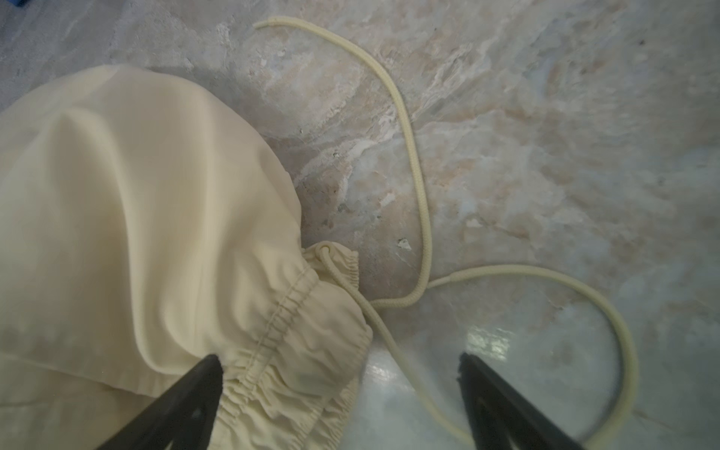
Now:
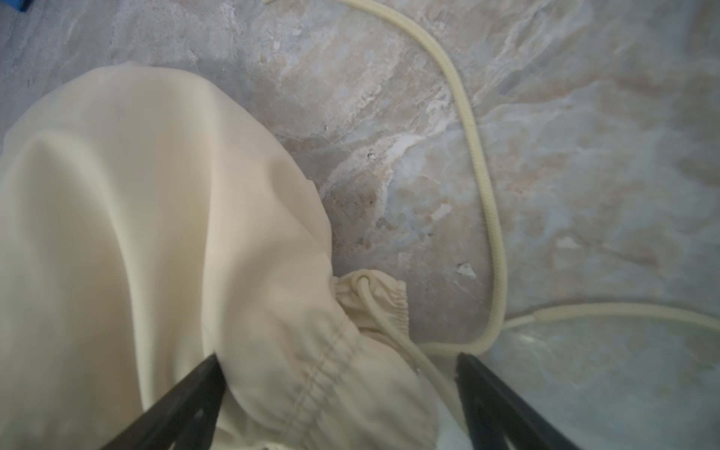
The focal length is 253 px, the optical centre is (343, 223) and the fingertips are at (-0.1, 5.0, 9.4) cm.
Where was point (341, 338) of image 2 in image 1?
[304, 277]
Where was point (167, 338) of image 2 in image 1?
[157, 276]
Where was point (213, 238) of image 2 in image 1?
[208, 200]
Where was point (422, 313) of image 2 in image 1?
[371, 279]
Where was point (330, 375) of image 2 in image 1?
[295, 301]
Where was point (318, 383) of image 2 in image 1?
[286, 307]
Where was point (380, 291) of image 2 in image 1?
[337, 257]
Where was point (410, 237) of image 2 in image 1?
[364, 219]
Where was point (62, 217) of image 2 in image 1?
[81, 179]
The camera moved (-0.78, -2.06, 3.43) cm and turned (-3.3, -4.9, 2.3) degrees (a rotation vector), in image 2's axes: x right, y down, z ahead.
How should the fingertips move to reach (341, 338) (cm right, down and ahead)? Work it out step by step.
In image 1: (304, 277)
Lens distortion: small
With the camera's turn undone = (304, 277) rotated by (3.3, 4.9, -2.3) degrees = (328, 263)
Parallax in y = 263 − 338 = -75 px
Pixels from centre = 263 − 223 = 40 px
Depth = (focal length × move down − pixels from centre × move ahead) / parallax = (253 × (-2.06) − 40 × 3.43) / (-75) = (-521.18 − 137.2) / (-75) = -658.38 / (-75) = 8.8 cm
Right of the camera ≈ -0.1 cm
Down from the camera ≈ 3.7 cm
Offset = (right, down, depth) − fingertips = (-0.1, 3.7, 8.8) − (-0.1, 5.0, 9.4) = (0.0, -1.3, -0.6) cm
Is that point where the fingertips would close? maybe
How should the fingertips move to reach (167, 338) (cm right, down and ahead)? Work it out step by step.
In image 1: (157, 276)
Lens distortion: small
With the camera's turn undone = (157, 276) rotated by (3.3, 4.9, -2.3) degrees = (192, 265)
Parallax in y = 265 − 338 = -73 px
Pixels from centre = 265 − 223 = 42 px
Depth = (focal length × move down − pixels from centre × move ahead) / parallax = (253 × (-2.06) − 42 × 3.43) / (-73) = (-521.18 − 144.06) / (-73) = -665.24 / (-73) = 9.1 cm
Right of the camera ≈ -6.3 cm
Down from the camera ≈ 3.9 cm
Offset = (right, down, depth) − fingertips = (-6.3, 3.9, 9.1) − (-0.1, 5.0, 9.4) = (-6.2, -1.1, -0.3) cm
Is that point where the fingertips would close? no
